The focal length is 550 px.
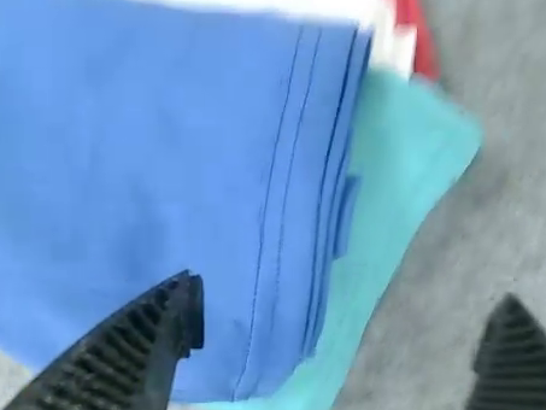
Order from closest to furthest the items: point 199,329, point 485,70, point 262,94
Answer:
point 199,329 → point 262,94 → point 485,70

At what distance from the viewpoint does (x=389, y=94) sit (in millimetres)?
213

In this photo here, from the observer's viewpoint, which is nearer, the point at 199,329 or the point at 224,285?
the point at 199,329

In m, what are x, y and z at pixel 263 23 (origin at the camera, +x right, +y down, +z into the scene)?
(-0.003, -0.061, 0.186)

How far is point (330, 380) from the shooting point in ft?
0.796

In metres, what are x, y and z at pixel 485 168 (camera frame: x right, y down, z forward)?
(0.101, -0.017, 0.271)

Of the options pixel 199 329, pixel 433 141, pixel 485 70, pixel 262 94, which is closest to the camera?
pixel 199 329

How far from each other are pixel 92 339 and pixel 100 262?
99 mm

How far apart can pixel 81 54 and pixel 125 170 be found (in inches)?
1.80

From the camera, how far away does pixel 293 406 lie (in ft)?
0.785

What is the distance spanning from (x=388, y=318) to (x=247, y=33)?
0.532 feet

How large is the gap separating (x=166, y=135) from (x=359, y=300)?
0.106m

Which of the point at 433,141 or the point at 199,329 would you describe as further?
the point at 433,141

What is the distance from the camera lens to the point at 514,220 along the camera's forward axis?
27.4 cm

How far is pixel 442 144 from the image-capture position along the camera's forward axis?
219 millimetres

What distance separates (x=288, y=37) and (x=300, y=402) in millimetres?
152

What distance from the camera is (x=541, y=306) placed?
0.281m

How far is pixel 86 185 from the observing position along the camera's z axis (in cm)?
19.9

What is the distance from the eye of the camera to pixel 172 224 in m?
0.196

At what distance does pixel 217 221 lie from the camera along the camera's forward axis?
0.192 metres

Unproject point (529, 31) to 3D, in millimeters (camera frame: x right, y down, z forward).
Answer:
(118, -79, 263)

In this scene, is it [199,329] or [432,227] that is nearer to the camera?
[199,329]

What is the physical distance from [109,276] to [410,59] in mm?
143
